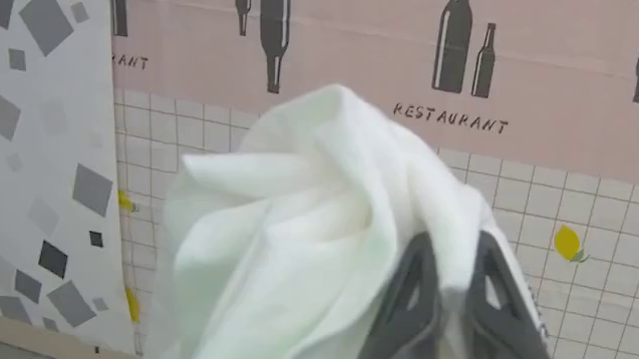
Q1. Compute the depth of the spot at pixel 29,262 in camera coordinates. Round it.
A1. about 109 centimetres

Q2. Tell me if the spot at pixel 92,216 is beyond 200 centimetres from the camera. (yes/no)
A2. no

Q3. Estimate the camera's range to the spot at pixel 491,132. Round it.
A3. about 69 centimetres

